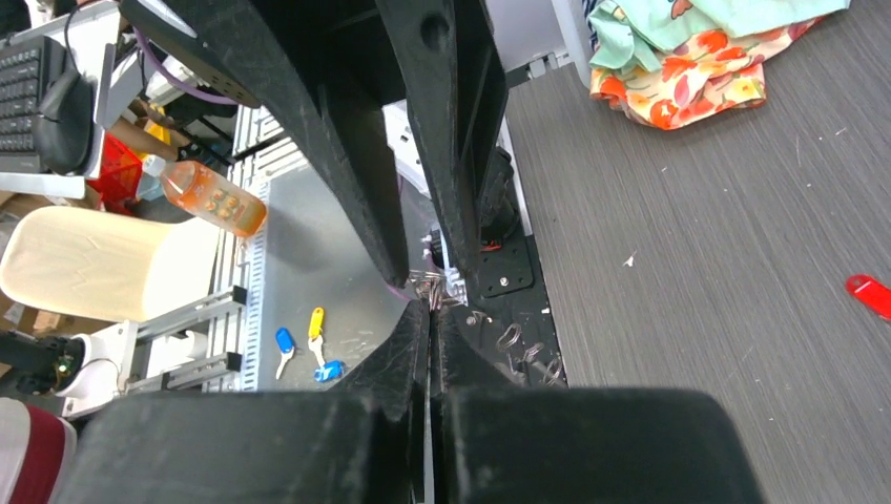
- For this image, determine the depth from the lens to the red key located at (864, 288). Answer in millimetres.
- About 409 mm.
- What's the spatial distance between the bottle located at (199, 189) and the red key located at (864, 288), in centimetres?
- That's roughly 83.7 cm.
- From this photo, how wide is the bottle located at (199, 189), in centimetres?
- About 7.4 cm, judging by the image.
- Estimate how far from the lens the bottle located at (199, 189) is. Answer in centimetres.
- About 71.5 cm from the camera.
